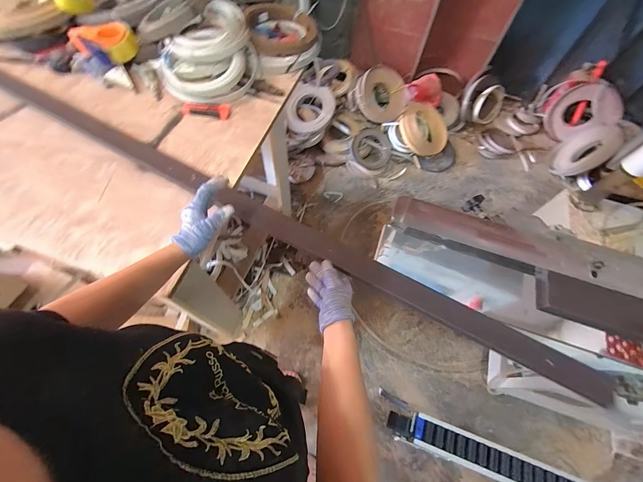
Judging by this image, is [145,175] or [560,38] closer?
[145,175]

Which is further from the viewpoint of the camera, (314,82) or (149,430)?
(314,82)

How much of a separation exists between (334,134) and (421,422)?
1.57 metres

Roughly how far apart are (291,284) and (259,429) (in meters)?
1.11

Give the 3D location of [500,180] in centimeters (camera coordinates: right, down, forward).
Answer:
(102.9, -34.5, 163.1)

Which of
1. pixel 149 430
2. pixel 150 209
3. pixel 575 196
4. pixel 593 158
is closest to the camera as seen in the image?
pixel 149 430

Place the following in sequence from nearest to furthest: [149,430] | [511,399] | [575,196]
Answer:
[149,430]
[575,196]
[511,399]

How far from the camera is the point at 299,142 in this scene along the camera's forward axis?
1593 mm

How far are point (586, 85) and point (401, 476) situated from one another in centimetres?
220.6

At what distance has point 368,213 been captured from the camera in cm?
152.3

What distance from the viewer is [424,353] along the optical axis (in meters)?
1.21

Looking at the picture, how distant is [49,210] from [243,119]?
0.46 m

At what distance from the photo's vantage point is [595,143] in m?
1.57

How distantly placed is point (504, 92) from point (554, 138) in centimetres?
42.2

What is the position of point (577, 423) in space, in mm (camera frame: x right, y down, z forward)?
(936, 666, 1038)

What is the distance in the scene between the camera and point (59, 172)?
2.073 feet

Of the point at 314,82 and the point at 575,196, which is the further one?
the point at 314,82

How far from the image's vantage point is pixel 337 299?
450 millimetres

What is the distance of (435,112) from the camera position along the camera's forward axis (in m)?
1.65

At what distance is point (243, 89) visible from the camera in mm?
739

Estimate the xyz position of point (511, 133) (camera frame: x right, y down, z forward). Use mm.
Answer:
(1179, -666, 1769)

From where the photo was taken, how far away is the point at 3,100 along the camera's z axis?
73.6cm

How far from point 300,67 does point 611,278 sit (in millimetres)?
872
